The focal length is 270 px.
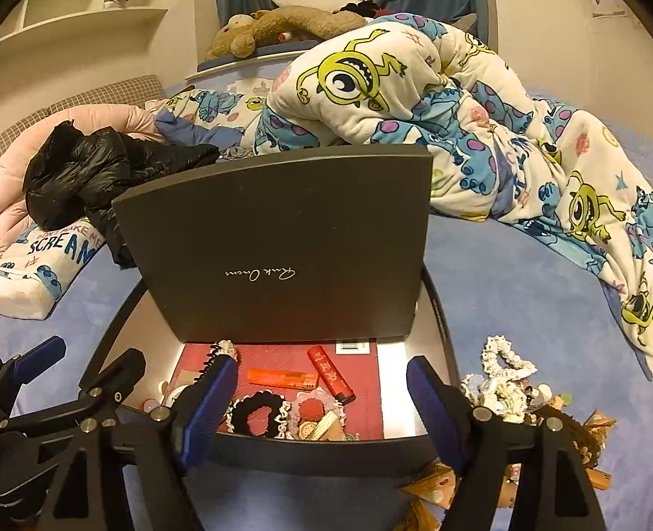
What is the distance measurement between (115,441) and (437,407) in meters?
0.109

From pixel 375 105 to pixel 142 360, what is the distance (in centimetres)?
58.6

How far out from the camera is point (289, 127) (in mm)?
584

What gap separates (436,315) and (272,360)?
0.197 m

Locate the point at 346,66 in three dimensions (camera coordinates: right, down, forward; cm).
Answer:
(4.3, -40.9, 45.1)

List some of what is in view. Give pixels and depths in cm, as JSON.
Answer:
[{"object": "pink scrunchie", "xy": [319, 405], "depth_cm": 24.0}, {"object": "white scrunchie", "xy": [506, 362], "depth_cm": 27.5}, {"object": "box", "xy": [280, 458], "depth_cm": 15.6}, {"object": "orange lighter", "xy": [280, 378], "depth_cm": 27.8}, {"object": "black scrunchie", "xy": [254, 415], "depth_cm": 24.7}, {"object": "red lighter", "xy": [331, 372], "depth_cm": 28.1}]

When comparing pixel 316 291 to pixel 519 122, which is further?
pixel 519 122

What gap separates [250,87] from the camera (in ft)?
3.676

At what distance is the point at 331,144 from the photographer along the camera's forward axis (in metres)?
0.631

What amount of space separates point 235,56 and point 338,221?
1.331 meters

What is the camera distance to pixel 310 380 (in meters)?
0.275

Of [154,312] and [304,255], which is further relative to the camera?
[154,312]

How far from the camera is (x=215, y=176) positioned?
200 millimetres

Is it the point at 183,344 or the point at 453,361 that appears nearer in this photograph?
the point at 453,361

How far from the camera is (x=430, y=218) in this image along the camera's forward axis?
58.0 centimetres

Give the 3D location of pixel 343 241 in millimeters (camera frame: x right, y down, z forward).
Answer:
(15, -21, 234)

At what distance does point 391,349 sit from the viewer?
1.029 feet

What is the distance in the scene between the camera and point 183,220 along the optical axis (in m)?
0.222
